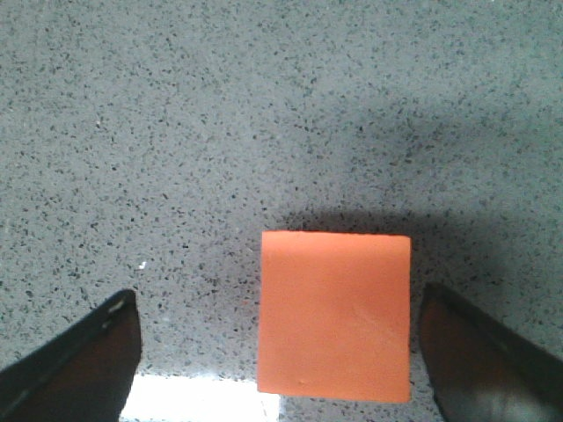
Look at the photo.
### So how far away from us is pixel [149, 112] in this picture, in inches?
10.0 inches

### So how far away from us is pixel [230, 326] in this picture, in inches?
9.0 inches

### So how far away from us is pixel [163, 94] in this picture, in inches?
10.0 inches

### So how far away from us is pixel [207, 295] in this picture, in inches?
9.1 inches

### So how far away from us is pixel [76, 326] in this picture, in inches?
3.5 inches

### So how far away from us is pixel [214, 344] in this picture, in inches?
8.9 inches

